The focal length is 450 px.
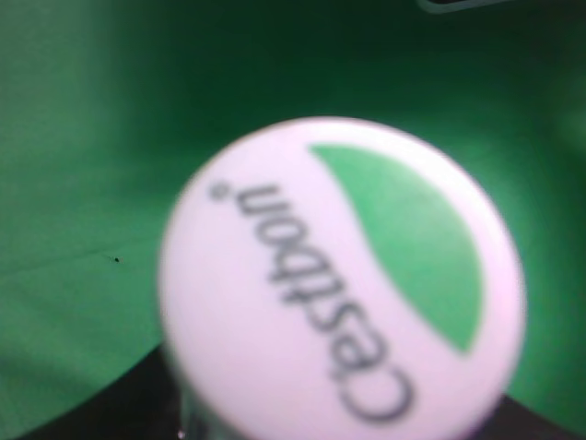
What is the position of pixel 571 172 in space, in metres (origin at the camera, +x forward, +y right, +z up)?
(0.370, 0.226, 0.039)

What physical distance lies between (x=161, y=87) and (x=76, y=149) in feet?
0.303

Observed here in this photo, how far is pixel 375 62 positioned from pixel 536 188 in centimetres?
17.6

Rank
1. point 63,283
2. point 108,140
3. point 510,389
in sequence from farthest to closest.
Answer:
1. point 108,140
2. point 63,283
3. point 510,389

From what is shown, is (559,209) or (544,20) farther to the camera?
(544,20)

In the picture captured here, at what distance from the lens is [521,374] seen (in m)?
0.322

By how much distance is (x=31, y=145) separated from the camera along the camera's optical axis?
397 mm

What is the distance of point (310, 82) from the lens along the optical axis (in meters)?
0.409

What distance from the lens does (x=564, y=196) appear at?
14.30 inches

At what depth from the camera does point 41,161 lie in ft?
1.285

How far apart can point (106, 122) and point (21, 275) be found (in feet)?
0.474

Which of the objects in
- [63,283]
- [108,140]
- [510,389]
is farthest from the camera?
[108,140]

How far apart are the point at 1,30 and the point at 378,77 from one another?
367 mm

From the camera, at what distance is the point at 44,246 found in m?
0.367

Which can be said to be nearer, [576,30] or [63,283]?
[63,283]

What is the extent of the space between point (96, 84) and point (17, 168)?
0.330 feet

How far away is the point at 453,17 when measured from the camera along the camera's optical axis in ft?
1.402

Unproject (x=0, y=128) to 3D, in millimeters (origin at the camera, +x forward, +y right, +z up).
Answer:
(404, -260, 81)

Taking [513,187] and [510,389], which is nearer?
[510,389]

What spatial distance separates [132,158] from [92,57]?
11.7 centimetres

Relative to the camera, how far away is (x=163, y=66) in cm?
42.0

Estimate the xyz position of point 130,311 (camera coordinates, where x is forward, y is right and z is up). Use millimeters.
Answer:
(348, -123, -69)

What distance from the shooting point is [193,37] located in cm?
43.0
